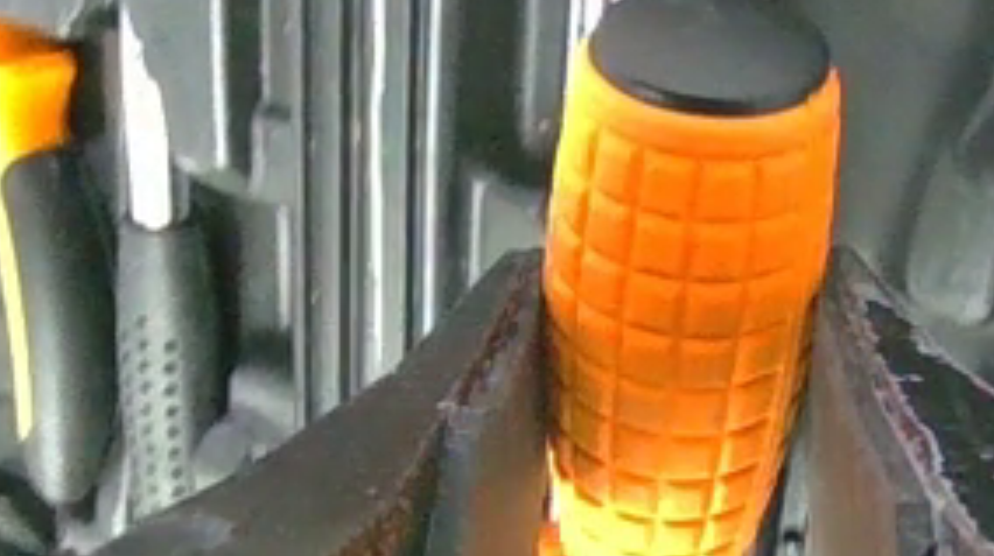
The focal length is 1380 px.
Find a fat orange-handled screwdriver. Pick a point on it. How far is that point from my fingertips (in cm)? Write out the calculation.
Where the fingertips would meet: pixel (678, 281), depth ≈ 14.9 cm
Fat orange-handled screwdriver: pixel (691, 208), depth ≈ 11.5 cm
Forward = object depth − fingertip depth = 11.5 − 14.9 = -3.4 cm
Right of the fingertips ≈ 0.1 cm
Down from the fingertips ≈ -1.0 cm
Distance = √(forward² + right² + down²) = √((-3.4)² + 0.1² + (-1.0)²) = 3.5 cm
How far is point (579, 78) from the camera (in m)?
0.119
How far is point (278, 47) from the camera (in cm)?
20.6
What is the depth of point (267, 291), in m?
0.239
